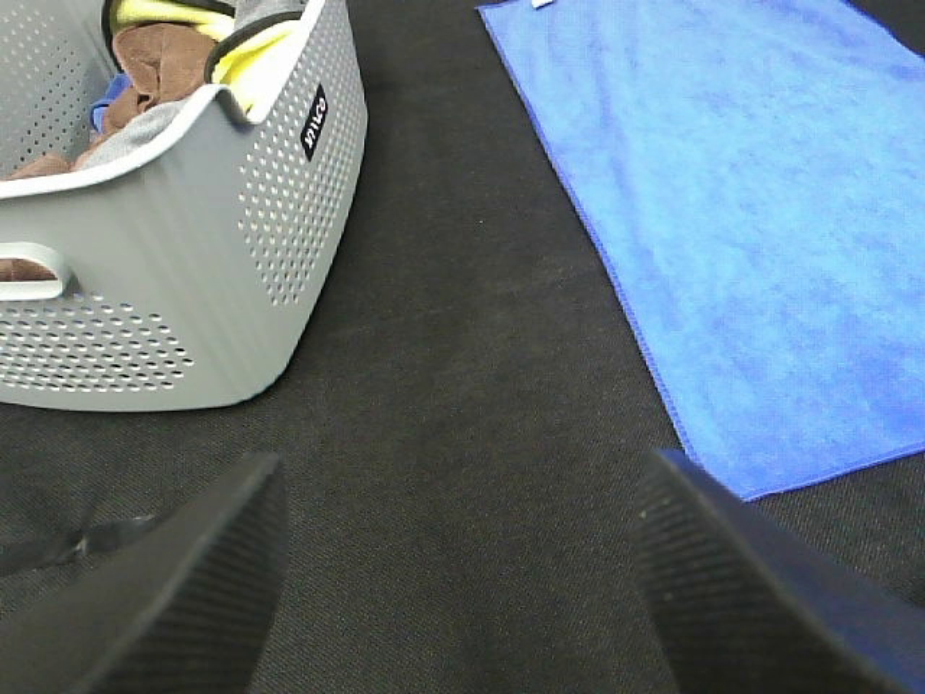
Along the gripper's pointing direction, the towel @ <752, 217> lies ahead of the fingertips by 38.8 cm.
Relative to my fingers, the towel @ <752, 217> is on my right.
